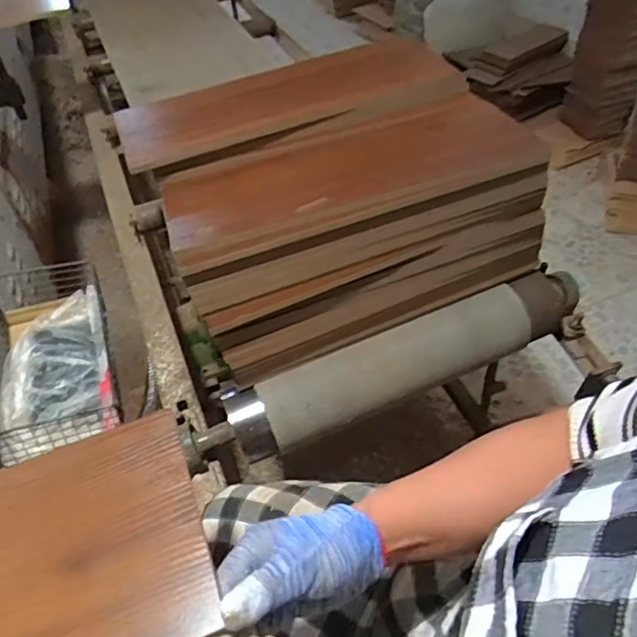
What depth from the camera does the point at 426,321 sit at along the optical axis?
79.8 centimetres

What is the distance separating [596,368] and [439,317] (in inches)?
10.05

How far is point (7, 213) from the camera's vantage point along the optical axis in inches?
60.22

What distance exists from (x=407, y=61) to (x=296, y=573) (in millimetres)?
808

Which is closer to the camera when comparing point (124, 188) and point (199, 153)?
point (199, 153)

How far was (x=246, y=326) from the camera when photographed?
2.242 ft

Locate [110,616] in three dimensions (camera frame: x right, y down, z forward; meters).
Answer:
(-0.126, 0.181, 0.337)

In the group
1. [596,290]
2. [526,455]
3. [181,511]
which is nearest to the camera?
[181,511]

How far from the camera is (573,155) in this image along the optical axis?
98.89 inches

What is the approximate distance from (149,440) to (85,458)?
0.048m

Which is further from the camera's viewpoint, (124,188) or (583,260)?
(583,260)

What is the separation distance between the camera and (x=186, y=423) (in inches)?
30.41

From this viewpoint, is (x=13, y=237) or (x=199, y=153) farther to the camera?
(x=13, y=237)

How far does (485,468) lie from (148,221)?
2.830 ft

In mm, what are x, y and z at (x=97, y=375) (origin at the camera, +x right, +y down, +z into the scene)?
(-270, 70, 677)

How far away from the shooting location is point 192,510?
1.235 ft

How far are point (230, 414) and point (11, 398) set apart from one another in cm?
25.8

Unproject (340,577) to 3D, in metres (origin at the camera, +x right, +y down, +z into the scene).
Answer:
(0.014, 0.169, 0.362)

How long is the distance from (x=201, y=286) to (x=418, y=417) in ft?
3.301

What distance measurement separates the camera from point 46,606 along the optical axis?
34.1 cm

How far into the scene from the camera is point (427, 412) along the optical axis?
151.1 centimetres

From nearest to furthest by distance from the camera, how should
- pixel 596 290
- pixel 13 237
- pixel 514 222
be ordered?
pixel 514 222, pixel 13 237, pixel 596 290

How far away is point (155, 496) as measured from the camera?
0.384 meters
